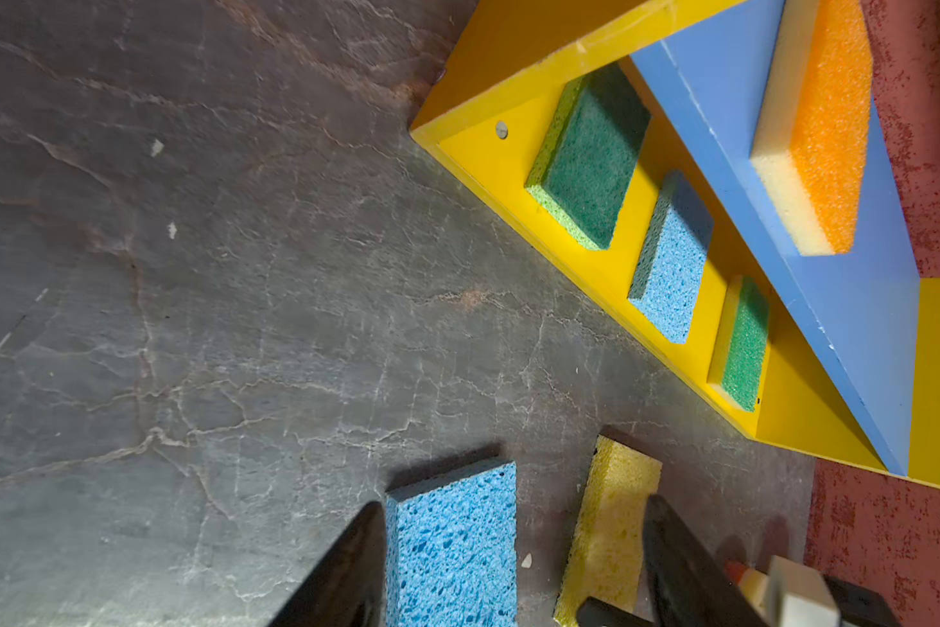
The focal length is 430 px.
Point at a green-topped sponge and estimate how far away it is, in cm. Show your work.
Pixel: (739, 356)
Edge pixels: (731, 405), (754, 281)
Size in the image = sqrt((754 - 731)**2 + (405 - 281)**2) = 126 px
Actual size ~ 12.2 cm
Distance = focal length * actual size / size in the image = 430 * 12.2 / 126 = 41.6 cm
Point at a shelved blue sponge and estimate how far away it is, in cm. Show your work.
Pixel: (662, 295)
Edge pixels: (655, 326), (689, 184)
Size in the image = sqrt((689 - 655)**2 + (326 - 184)**2) = 146 px
Actual size ~ 12.3 cm
Distance = focal length * actual size / size in the image = 430 * 12.3 / 146 = 36.2 cm
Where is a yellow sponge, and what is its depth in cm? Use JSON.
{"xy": [624, 476], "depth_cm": 33.2}
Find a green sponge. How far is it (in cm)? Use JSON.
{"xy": [581, 174], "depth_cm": 27.7}
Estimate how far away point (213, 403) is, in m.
0.175
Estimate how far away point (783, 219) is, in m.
0.193
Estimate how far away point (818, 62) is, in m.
0.174
